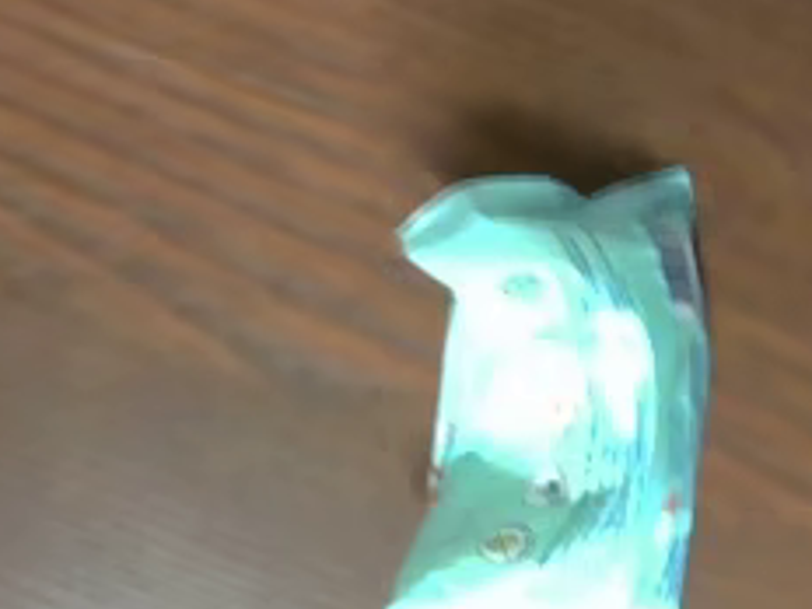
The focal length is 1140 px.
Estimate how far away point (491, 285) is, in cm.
26.1
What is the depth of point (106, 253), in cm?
29.5
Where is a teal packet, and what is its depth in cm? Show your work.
Pixel: (540, 582)
Endpoints: (440, 411), (699, 425)
Size in the image = √((699 − 440)² + (425 − 411)²) = 259 px
Physical size ≈ 6.3 cm
Depth = focal length × physical size / size in the image = 1140 × 6.3 / 259 = 27.7 cm
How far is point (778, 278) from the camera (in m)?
0.294
